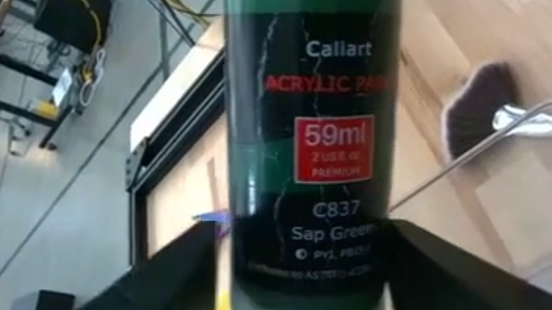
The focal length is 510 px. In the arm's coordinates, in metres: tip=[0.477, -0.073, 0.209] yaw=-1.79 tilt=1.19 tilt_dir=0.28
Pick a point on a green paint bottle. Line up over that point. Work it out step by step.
Green paint bottle: pixel (311, 99)
Spot straight below the gripper: (304, 238)
Gap right in the image: about 0.027 m
Gap up in the image: about 0.009 m
Image right, in the arm's axes = (cos(yaw), sin(yaw)) = (cos(-1.79), sin(-1.79)) = (-0.217, -0.976)
Image up, in the arm's axes = (-sin(yaw), cos(yaw)) = (0.976, -0.217)
Move = gap right * image right + gap up * image up = 0.027 * (-0.217, -0.976) + 0.009 * (0.976, -0.217) = (0.003, -0.028) m
Target = tip + move = (0.477, -0.073) + (0.003, -0.028) = (0.480, -0.101) m
Length of the move = sqrt(0.003^2 + (-0.028)^2) = 0.028 m
Already lined up (within 0.02 m)? 0.028 >= 0.02, so no
